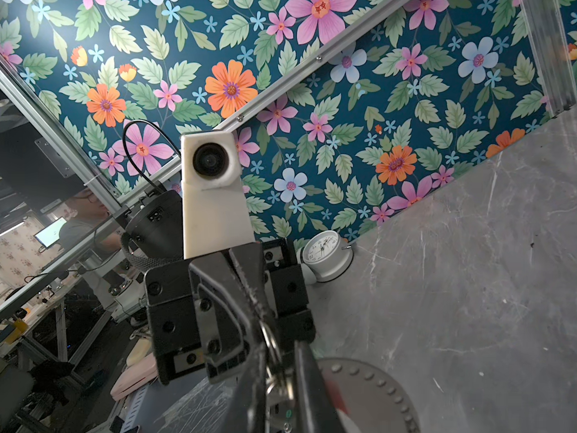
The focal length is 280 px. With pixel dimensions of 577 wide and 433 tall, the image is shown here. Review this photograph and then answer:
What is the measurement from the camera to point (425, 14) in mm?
584

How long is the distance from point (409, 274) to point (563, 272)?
0.666 ft

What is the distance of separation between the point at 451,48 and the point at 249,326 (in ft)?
2.451

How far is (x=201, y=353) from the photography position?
175 mm

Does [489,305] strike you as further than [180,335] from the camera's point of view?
Yes

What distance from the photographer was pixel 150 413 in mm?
637

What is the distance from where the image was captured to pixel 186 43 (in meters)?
0.575

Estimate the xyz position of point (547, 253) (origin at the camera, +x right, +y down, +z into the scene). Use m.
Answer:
(0.370, 0.049, 0.411)

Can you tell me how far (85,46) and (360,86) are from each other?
0.618 metres

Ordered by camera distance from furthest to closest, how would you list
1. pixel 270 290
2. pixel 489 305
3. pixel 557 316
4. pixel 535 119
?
pixel 535 119 > pixel 489 305 > pixel 557 316 > pixel 270 290

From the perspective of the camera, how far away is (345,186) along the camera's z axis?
28.59 inches

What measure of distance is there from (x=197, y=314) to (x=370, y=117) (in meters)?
0.628

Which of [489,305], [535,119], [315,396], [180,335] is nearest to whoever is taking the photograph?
[315,396]

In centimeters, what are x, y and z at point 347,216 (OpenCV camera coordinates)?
(16.1, -0.2, 75.8)

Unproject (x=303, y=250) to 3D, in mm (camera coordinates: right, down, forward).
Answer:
(38, 77, 707)

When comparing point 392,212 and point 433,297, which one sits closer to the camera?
point 433,297

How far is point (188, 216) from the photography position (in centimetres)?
18.0

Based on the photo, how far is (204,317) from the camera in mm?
157

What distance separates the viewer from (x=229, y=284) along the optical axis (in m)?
0.131

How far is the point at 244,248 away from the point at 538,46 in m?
0.815

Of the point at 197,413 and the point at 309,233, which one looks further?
the point at 309,233

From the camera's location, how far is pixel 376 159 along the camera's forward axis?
703 mm

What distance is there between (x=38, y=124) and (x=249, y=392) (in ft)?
2.615
